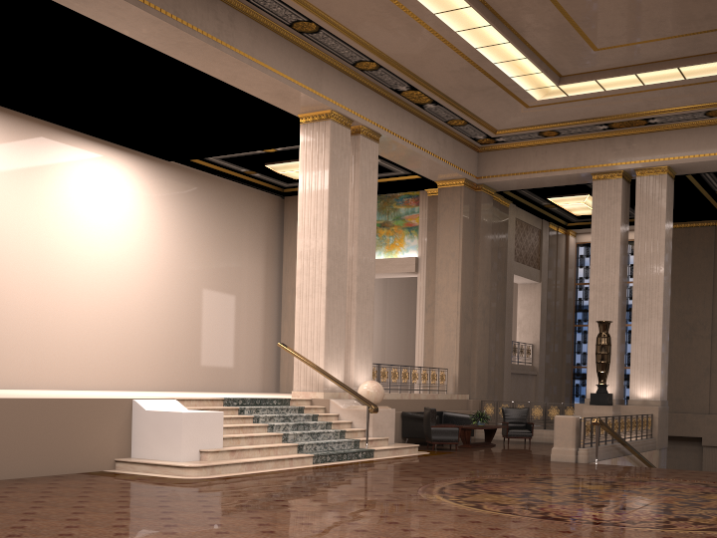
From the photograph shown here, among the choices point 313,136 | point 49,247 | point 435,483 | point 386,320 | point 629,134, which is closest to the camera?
point 435,483

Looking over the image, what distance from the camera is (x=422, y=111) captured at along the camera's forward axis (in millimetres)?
19693

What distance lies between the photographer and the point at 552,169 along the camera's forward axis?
2119cm

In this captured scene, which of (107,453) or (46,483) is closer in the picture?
(46,483)

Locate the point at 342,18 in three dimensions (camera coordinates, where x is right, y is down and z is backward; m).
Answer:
(-0.25, -4.10, -15.35)

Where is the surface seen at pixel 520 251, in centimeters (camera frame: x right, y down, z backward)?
(459, -49, -2498)

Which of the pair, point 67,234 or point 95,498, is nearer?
point 95,498

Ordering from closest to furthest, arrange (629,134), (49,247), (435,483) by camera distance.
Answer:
(435,483)
(49,247)
(629,134)

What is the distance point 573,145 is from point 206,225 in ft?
29.8

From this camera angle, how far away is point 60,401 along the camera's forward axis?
11173mm

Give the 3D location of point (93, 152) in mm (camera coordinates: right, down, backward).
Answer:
(-5599, -2396, -19509)

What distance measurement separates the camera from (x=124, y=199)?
66.1 feet

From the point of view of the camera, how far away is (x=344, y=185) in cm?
1730

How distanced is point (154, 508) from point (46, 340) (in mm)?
10765

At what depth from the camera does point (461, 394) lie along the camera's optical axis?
21.3 m

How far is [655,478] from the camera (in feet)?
40.5

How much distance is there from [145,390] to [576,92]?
11419mm

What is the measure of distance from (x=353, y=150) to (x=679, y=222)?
12.6 m

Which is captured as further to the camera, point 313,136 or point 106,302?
point 106,302

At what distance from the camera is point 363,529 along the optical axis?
7284mm

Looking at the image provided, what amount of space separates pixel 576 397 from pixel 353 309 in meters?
12.9

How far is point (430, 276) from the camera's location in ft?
74.7

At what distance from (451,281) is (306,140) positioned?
239 inches
